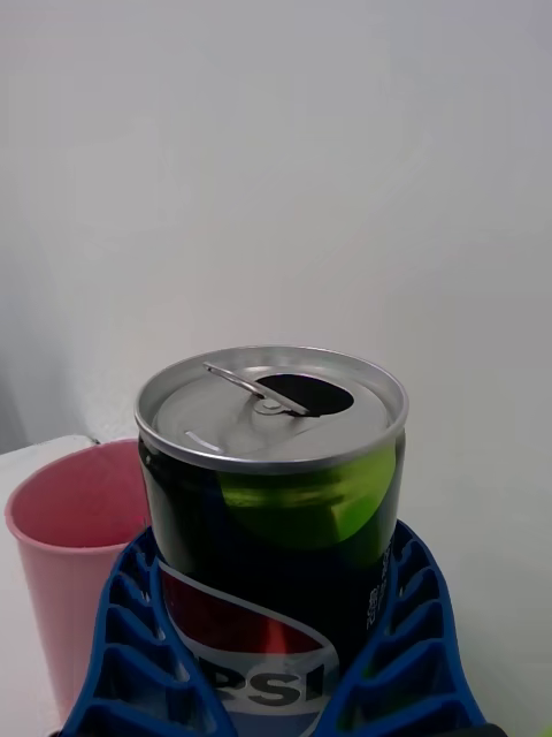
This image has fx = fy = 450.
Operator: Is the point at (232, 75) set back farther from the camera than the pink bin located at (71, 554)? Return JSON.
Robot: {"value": true}
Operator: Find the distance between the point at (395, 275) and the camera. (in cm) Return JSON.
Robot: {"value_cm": 35.1}
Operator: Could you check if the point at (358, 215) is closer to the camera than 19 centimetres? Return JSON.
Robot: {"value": false}
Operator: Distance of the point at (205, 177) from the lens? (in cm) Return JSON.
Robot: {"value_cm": 48.5}
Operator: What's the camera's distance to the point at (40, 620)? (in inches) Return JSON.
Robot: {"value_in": 13.4}
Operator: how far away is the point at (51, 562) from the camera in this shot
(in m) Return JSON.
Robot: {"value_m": 0.301}
